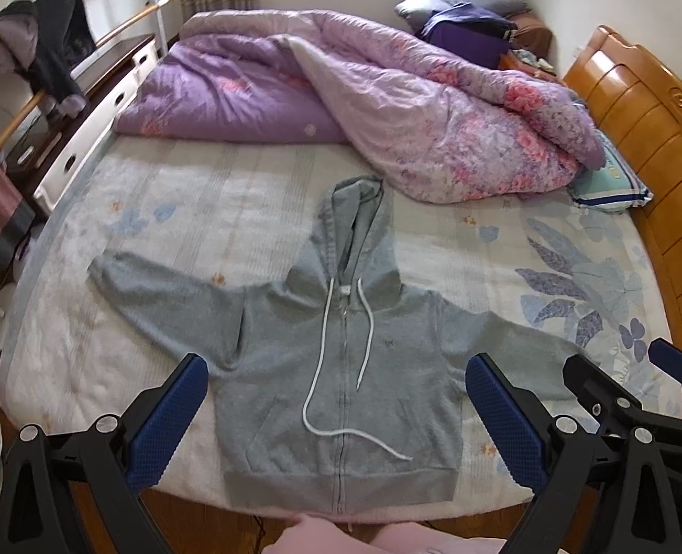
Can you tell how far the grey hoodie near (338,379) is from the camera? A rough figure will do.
59 cm
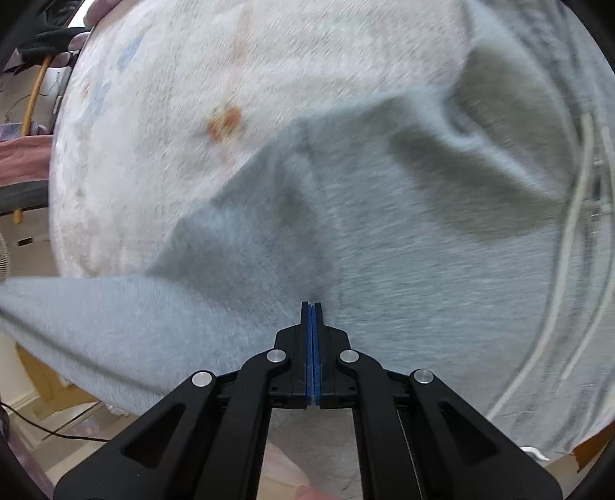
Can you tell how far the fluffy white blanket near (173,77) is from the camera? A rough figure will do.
15 cm
